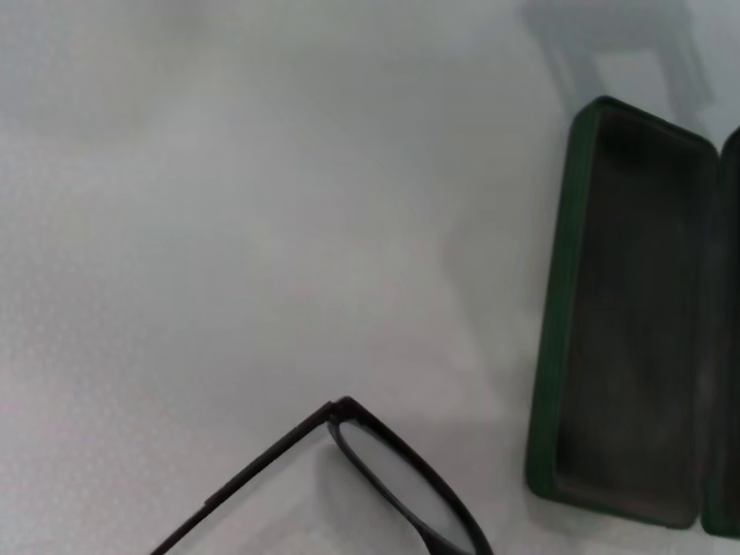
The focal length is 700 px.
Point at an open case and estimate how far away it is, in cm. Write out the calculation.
Pixel: (630, 313)
Endpoints: (630, 517), (674, 126)
Size in the image = sqrt((674 - 630)^2 + (517 - 126)^2) = 393 px
True size ≈ 16.1 cm
Distance = focal length * true size / size in the image = 700 * 16.1 / 393 = 28.7 cm
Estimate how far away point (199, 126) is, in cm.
22.9
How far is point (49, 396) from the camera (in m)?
0.198
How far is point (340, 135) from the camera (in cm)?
24.8
